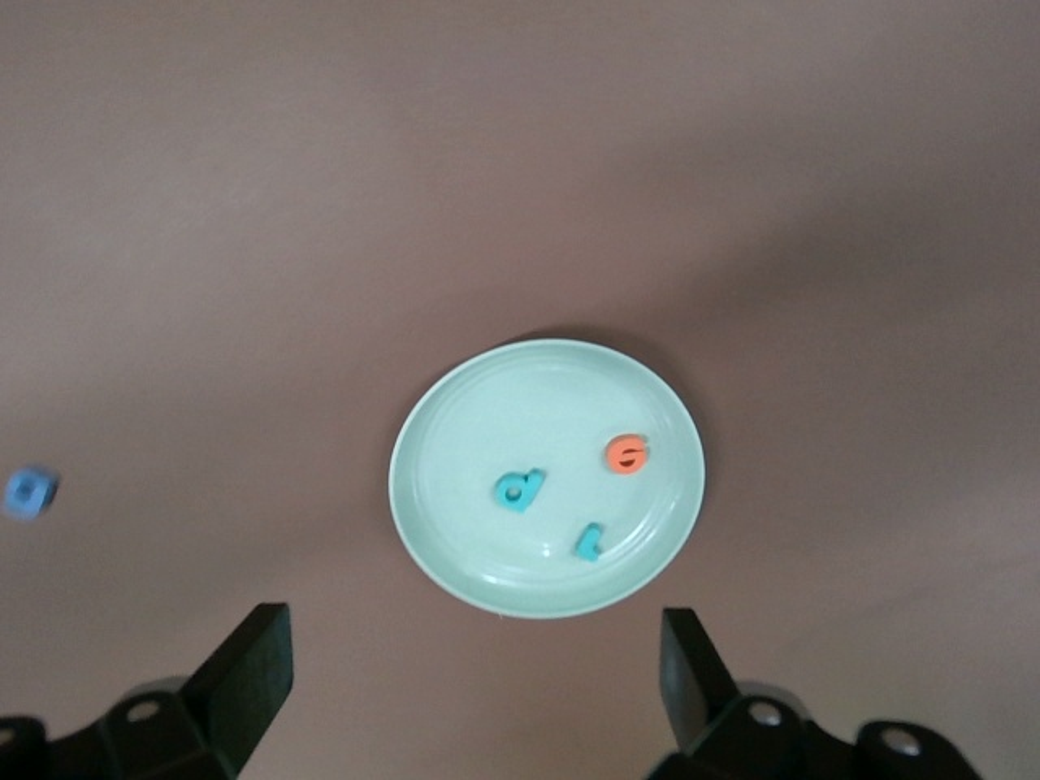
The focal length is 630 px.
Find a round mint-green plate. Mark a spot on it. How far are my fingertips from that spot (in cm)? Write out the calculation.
Where the fingertips would meet: at (482, 621), depth ~ 16.4 cm
Round mint-green plate: at (540, 405), depth ~ 39.7 cm
Forward = object depth - fingertip depth = 39.7 - 16.4 = 23.3 cm
Right of the fingertips ~ 2.1 cm
Down from the fingertips ~ -5.2 cm
Total distance = sqrt(forward**2 + right**2 + down**2) = sqrt(23.3**2 + 2.1**2 + (-5.2)**2) = 24.0 cm
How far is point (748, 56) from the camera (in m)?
0.331
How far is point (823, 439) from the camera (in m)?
0.414
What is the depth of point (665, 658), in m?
0.143
